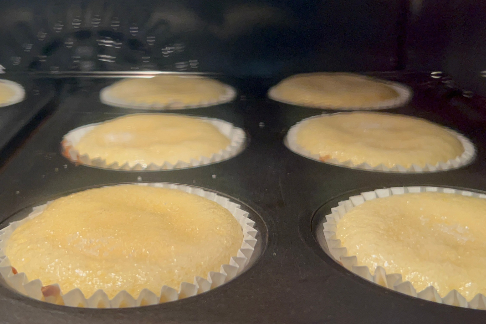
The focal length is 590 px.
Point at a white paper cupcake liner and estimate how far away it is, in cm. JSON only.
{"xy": [124, 296], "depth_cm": 14.0}
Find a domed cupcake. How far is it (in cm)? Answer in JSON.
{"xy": [126, 244], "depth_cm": 15.7}
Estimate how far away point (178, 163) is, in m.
0.212
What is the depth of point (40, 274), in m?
0.148
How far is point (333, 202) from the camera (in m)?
0.180
